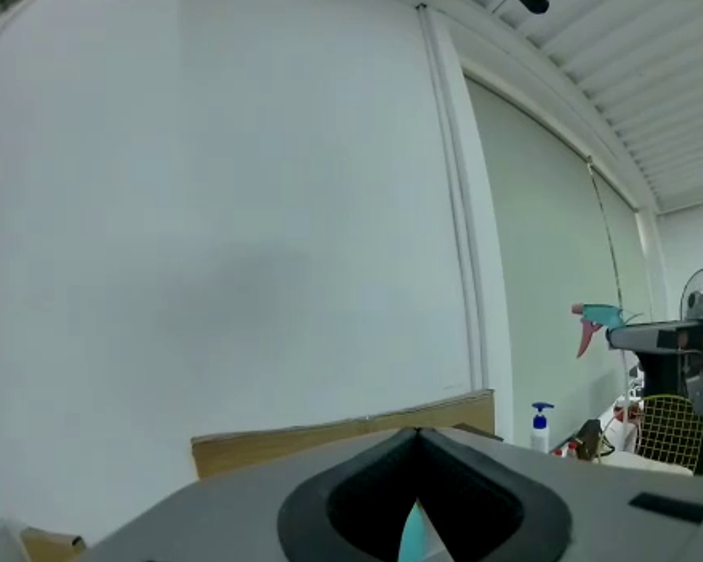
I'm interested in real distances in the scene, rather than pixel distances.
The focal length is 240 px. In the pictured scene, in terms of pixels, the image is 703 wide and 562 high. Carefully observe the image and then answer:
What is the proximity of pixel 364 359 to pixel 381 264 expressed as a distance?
0.196m

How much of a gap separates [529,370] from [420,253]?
2.377 feet

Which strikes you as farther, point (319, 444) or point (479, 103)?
point (479, 103)

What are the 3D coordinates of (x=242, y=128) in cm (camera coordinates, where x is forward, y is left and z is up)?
(48.8, 24.6, 32.6)

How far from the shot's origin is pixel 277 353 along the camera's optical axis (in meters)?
0.417

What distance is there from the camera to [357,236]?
1.653 ft

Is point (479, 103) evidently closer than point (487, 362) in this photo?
No

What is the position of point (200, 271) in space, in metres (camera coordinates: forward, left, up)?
(0.416, 0.265, 0.021)

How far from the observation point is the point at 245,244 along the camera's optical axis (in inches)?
17.53

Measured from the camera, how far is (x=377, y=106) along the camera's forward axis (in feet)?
1.968

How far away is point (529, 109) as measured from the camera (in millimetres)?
1167

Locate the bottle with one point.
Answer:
(409, 535)

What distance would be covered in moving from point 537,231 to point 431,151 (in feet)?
2.451

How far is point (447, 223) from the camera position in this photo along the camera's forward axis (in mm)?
578

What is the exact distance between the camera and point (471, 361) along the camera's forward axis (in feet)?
1.645

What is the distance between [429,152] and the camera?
0.617m

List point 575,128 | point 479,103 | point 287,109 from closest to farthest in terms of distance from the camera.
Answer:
point 287,109
point 479,103
point 575,128

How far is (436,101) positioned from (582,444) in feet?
5.347
